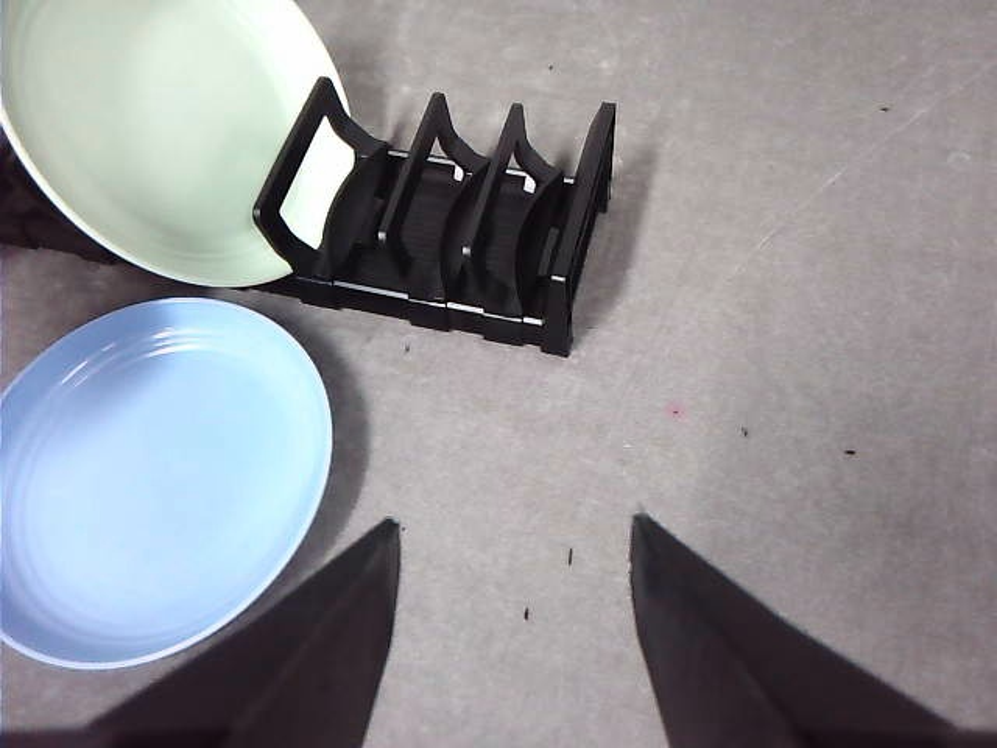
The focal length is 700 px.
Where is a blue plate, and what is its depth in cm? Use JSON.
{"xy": [167, 451], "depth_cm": 39.0}
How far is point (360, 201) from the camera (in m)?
0.433
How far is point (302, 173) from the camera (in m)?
0.431
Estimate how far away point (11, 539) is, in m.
0.371
